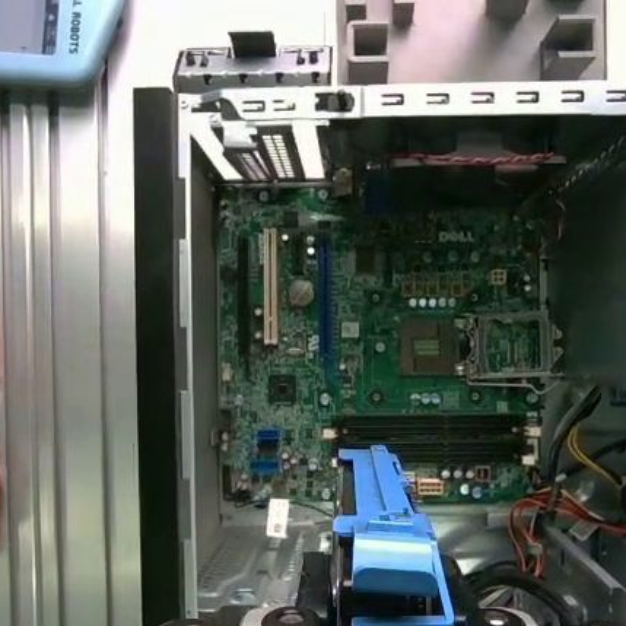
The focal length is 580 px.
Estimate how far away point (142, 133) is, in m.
0.28
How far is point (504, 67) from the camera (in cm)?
44.6
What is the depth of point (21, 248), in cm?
45.9
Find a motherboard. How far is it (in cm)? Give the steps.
Position in the image: (394, 331)
Edges: (221, 345), (553, 345)
Span in pixels = 553 - 221 = 332 px
True span ≈ 24.3 cm
Distance from the camera = focal length · true span / span in pixels = 580 · 24.3 / 332 = 42.5 cm
